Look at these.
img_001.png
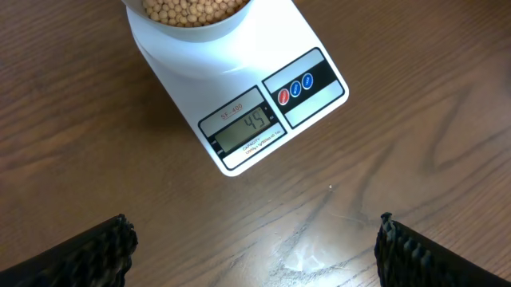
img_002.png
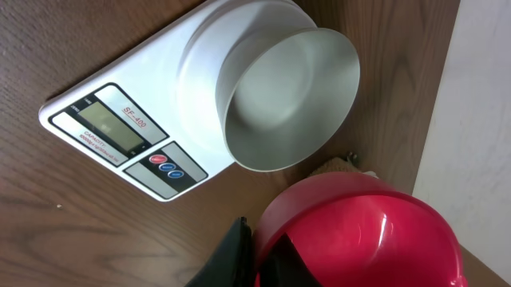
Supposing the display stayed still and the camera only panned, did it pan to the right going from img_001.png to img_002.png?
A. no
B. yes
B
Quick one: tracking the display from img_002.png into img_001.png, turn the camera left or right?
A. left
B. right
B
